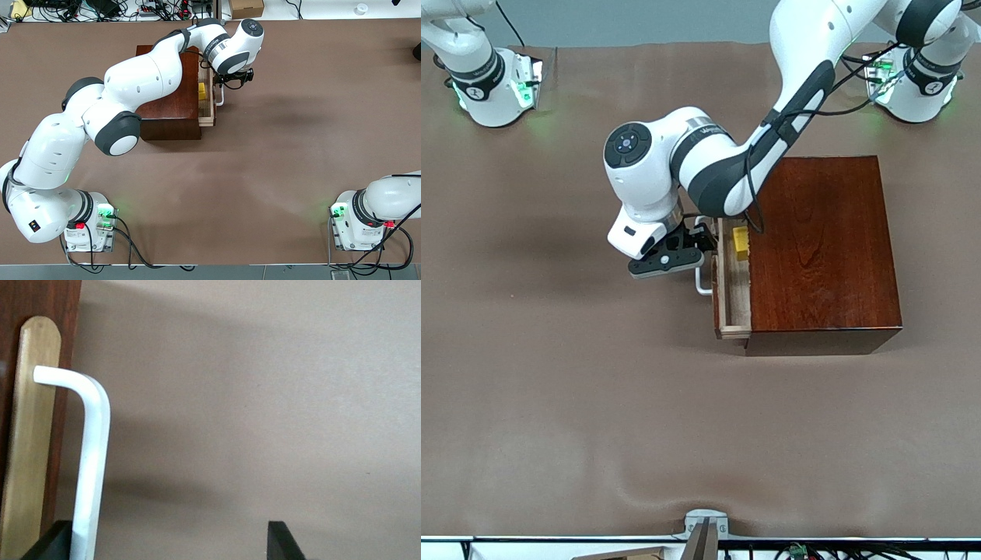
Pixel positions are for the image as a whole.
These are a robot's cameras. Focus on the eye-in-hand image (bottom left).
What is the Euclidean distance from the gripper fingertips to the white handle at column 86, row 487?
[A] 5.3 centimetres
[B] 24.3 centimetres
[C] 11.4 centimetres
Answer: A
